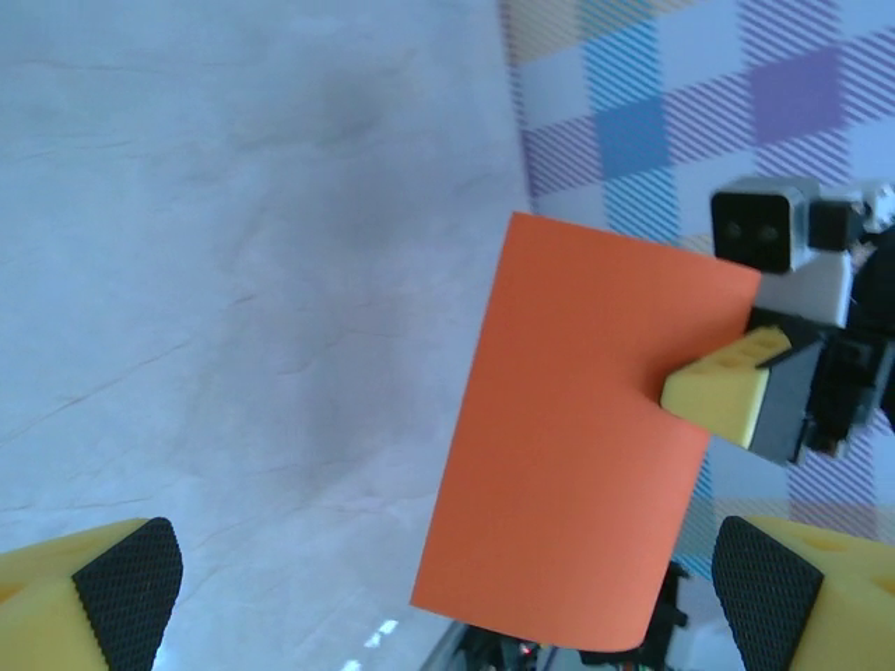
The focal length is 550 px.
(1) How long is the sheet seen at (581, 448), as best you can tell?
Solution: 182 mm or so.
